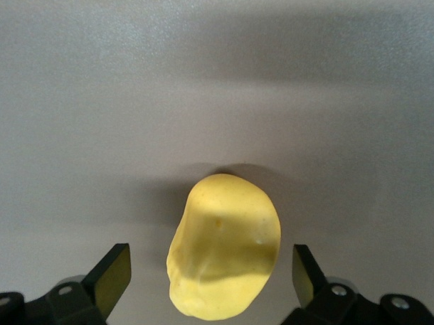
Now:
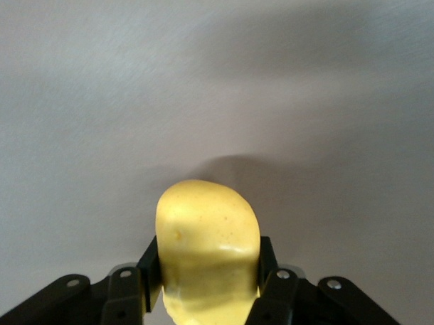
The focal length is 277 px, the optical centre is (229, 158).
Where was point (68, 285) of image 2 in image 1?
on the gripper
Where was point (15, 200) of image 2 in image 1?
[80, 156]
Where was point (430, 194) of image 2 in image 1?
out of view
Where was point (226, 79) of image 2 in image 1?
[379, 60]
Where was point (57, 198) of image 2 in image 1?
[132, 162]
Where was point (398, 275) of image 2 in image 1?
out of view
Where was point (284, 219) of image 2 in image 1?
[383, 221]
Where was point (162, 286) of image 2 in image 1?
on the gripper
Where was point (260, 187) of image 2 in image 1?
[370, 184]
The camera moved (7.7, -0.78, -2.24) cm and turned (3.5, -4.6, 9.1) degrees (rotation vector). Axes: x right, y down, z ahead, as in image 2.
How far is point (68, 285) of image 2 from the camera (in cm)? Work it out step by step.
In image 1: it moves with the camera, so can't triangulate
Estimated depth ≈ 10.4 cm
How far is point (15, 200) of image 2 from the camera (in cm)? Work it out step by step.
In image 1: (80, 156)
Lens distortion: small
Corrected for the turn = (80, 156) rotated by (-3.5, 4.6, -9.1) degrees = (110, 194)
Disparity in x = 110 - 15 = 95 px
Pixels from centre = 110 - 229 = -119 px
Depth = (focal length · move right - pixels from centre · move ahead) / disparity = (277 · 7.7 - (-119) · (-2.24)) / 95 = (2132.9 - 266.56) / 95 = 1866.34 / 95 = 19.6 cm
